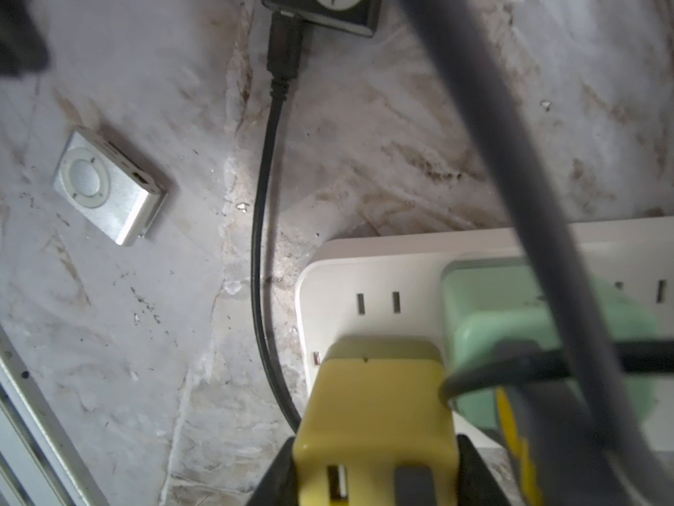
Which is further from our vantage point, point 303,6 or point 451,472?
point 303,6

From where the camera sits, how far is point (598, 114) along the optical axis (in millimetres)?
101

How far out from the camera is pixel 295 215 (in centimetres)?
13.7

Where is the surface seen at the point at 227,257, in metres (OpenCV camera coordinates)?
(-0.046, 0.002, 0.150)

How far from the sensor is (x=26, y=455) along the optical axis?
21.9cm

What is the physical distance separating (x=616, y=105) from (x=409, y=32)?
71 mm

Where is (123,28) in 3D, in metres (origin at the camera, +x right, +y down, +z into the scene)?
(-0.077, -0.077, 0.136)

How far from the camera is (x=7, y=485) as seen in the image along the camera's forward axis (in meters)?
0.23

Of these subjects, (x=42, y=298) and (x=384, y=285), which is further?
(x=42, y=298)

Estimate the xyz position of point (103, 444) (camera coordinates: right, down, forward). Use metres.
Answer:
(-0.128, 0.100, 0.201)

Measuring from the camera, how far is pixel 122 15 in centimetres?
13.5

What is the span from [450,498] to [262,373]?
10.7 centimetres

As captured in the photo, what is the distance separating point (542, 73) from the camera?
0.10m

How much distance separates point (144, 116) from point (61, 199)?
5.7cm

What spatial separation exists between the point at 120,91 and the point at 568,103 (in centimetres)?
16.4

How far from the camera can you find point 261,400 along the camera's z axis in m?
0.17

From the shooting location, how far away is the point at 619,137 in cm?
10.1

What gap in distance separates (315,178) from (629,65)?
0.11 m

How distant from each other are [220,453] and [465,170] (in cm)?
17.7

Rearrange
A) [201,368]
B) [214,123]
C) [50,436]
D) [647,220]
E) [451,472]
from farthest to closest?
1. [50,436]
2. [201,368]
3. [214,123]
4. [647,220]
5. [451,472]

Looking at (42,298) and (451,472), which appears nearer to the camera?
(451,472)

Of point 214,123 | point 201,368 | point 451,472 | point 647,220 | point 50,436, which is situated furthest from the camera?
point 50,436

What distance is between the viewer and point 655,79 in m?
0.10
